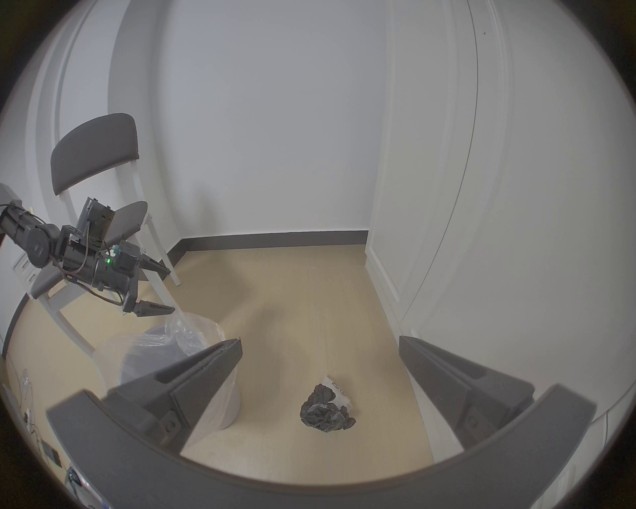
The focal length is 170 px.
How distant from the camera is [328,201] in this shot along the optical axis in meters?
0.84

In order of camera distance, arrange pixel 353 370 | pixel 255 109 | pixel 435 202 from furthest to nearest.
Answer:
1. pixel 255 109
2. pixel 353 370
3. pixel 435 202

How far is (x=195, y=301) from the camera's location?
634mm

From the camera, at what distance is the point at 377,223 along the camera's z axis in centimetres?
62.9

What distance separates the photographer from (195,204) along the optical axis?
30.69 inches

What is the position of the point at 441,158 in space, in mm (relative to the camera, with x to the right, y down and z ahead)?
(249, -194, 267)

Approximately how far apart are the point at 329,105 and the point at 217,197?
68.6cm

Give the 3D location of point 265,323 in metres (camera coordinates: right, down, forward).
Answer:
(-0.185, 0.245, 0.574)

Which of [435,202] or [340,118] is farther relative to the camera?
[340,118]

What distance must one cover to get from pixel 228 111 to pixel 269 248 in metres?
0.73

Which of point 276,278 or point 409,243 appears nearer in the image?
point 409,243

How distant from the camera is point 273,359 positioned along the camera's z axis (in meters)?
0.47

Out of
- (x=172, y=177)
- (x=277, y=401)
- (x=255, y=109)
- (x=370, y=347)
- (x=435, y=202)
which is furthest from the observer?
(x=172, y=177)

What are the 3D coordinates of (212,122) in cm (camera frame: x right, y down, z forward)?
(-47.2, -59.5, 57.0)

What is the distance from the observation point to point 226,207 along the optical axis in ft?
2.67

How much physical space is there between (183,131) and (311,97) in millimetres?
616

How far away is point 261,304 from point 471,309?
0.65 m

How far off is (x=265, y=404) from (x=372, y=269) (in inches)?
24.79

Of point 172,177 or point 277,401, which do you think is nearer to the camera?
point 277,401

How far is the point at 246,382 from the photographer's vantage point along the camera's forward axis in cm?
40.0

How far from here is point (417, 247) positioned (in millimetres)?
389

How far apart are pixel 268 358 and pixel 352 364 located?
0.26 metres

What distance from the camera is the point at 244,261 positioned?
2.846ft
